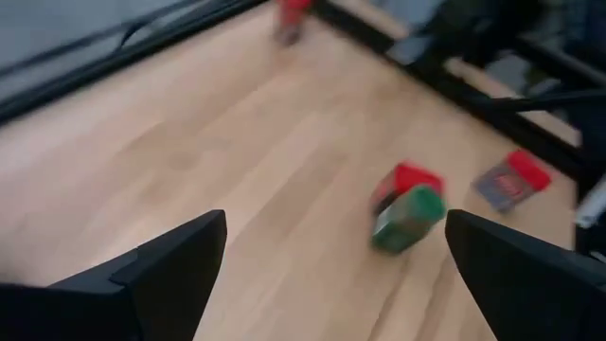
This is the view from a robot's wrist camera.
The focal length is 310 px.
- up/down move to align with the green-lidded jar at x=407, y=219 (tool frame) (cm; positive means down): 10.1
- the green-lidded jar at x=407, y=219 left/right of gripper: right
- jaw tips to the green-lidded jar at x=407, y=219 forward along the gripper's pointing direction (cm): 19.3
